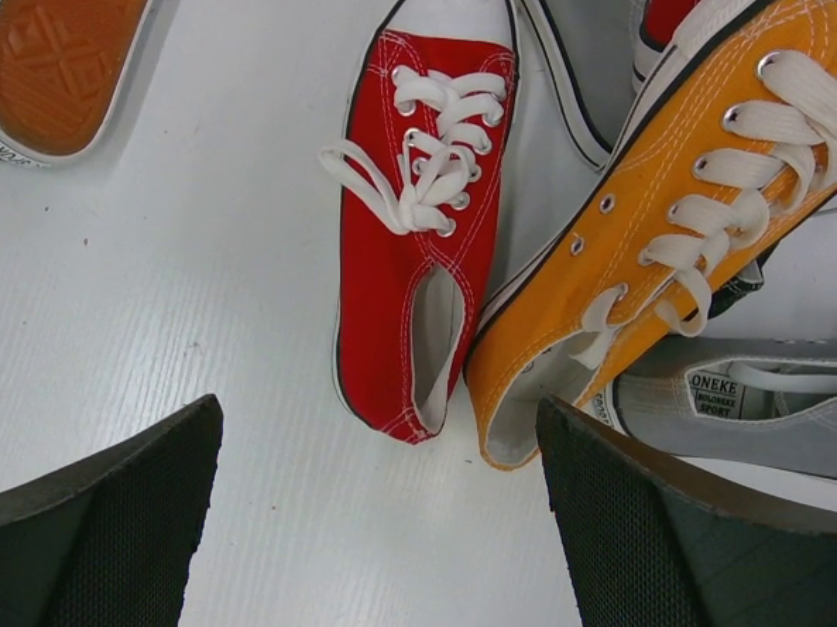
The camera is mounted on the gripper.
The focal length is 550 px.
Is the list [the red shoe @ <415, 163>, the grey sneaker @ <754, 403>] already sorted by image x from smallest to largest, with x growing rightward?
yes
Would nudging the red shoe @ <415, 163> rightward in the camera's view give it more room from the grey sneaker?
no
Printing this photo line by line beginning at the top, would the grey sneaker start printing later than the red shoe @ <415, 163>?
yes
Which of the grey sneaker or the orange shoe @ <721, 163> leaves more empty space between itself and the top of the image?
the grey sneaker
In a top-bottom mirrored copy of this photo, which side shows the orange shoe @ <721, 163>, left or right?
right
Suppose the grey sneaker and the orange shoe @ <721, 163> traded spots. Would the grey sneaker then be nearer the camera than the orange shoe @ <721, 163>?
yes
